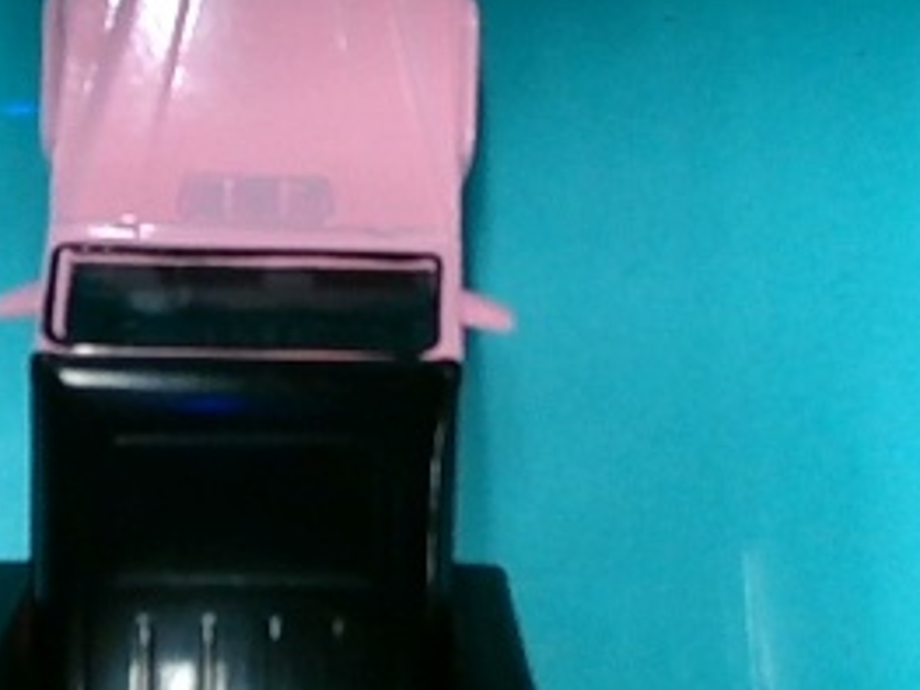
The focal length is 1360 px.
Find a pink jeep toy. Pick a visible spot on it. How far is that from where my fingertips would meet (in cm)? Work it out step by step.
Where the fingertips would meet: pixel (248, 639), depth ≈ 16.4 cm
Pink jeep toy: pixel (257, 141), depth ≈ 15.3 cm
Ahead = object depth - fingertip depth = 15.3 - 16.4 = -1.1 cm
Right of the fingertips ≈ 0.2 cm
Down from the fingertips ≈ -6.0 cm
Distance = √(ahead² + right² + down²) = √((-1.1)² + 0.2² + (-6.0)²) = 6.1 cm
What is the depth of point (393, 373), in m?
0.144
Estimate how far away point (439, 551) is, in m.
0.144
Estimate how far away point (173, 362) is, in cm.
14.4
